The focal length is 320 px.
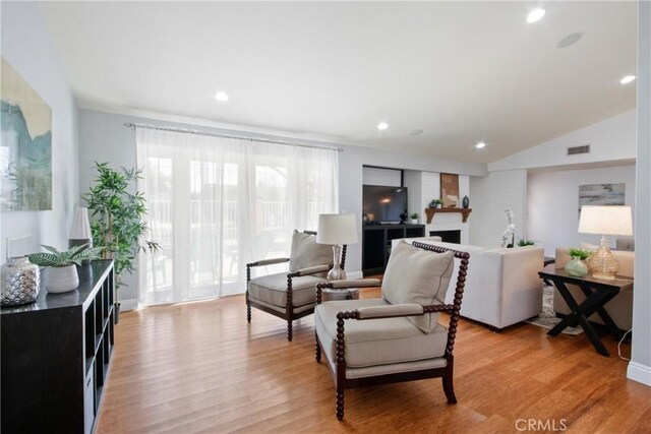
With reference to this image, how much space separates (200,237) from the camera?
4156 mm

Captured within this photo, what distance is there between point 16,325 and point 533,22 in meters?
4.23

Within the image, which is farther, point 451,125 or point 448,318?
point 451,125

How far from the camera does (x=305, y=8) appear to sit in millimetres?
2463

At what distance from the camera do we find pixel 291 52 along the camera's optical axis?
2965 millimetres

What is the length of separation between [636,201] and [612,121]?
4.48m

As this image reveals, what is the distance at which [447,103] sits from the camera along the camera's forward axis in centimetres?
434

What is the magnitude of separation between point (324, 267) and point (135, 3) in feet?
8.71

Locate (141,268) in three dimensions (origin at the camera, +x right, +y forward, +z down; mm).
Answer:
(-2230, 3867, 630)

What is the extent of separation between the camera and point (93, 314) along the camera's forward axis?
1806 mm

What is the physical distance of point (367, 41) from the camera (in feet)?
9.50

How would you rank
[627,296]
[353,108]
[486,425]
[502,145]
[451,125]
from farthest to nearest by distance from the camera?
[502,145]
[451,125]
[353,108]
[627,296]
[486,425]

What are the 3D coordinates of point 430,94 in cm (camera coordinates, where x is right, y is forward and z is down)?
(134, 405, -156)

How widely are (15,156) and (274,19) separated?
1.96 metres

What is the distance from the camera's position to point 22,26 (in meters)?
1.85

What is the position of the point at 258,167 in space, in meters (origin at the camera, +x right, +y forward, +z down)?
(-0.96, 4.57, -0.72)

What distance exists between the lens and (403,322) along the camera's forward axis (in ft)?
6.56

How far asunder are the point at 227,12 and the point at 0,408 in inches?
105

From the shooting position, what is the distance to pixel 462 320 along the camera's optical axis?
11.5ft

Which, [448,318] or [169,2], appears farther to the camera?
[448,318]

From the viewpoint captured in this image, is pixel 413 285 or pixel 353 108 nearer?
pixel 413 285

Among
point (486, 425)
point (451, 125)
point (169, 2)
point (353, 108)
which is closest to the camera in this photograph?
point (486, 425)

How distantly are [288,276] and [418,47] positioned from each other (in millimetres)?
2534
